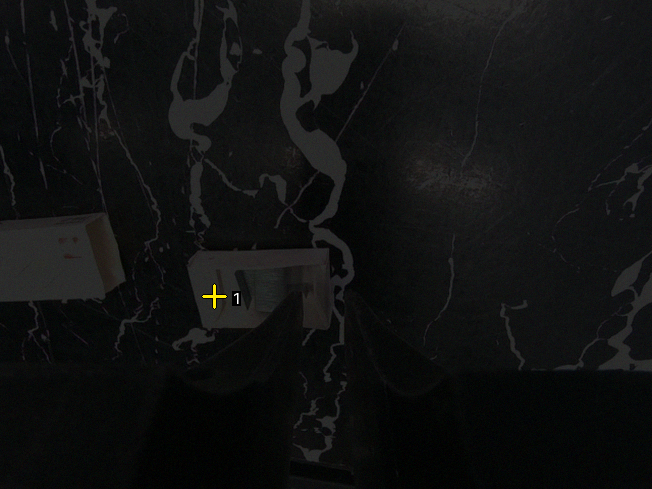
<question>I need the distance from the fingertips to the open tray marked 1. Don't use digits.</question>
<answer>five centimetres</answer>
